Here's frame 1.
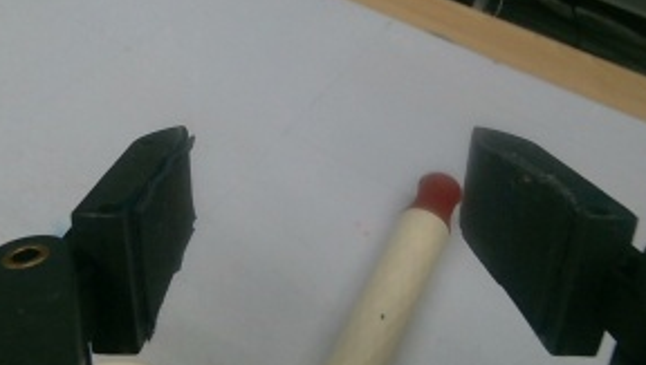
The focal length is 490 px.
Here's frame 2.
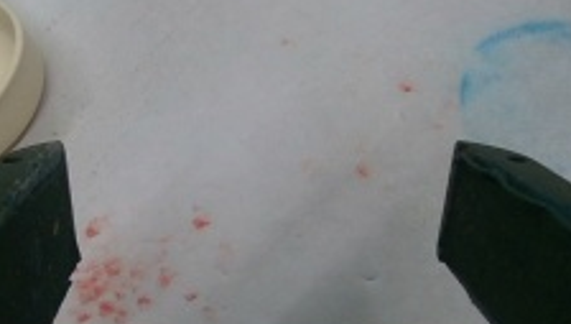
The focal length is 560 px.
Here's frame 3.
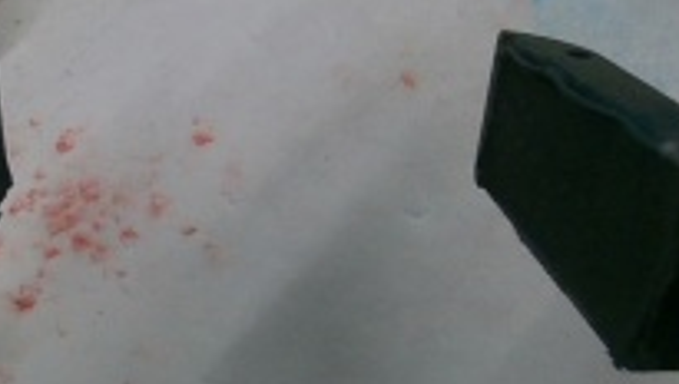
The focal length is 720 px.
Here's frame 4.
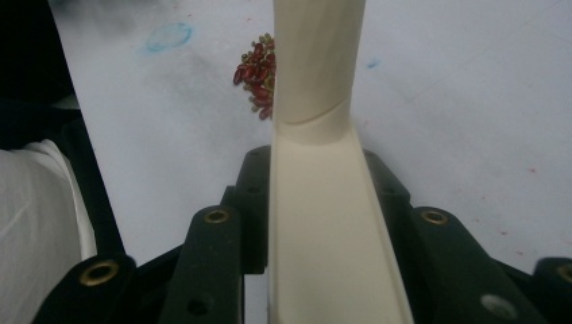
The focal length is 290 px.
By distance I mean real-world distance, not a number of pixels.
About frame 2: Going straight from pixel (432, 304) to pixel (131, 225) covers 82 mm.
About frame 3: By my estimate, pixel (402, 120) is 153 mm from the camera.
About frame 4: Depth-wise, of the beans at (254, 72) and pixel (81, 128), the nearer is the beans at (254, 72).
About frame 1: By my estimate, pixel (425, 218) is 228 mm from the camera.
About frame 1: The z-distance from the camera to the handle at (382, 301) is 204 mm.
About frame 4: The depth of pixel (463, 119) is 201 mm.
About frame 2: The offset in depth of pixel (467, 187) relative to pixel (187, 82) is -74 mm.
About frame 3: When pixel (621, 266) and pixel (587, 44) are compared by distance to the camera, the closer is pixel (621, 266).
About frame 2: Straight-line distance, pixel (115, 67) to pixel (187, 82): 28 mm.
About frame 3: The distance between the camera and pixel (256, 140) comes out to 153 mm.
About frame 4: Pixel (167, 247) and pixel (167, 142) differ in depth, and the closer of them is pixel (167, 247).
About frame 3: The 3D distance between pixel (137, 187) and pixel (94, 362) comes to 37 mm.
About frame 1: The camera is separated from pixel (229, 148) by 256 mm.
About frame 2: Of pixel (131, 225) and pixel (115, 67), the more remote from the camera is pixel (115, 67).
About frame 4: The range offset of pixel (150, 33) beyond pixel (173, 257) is 243 mm.
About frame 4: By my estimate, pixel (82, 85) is 286 mm from the camera.
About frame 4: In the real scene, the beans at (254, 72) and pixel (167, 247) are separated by 156 mm, point to point.
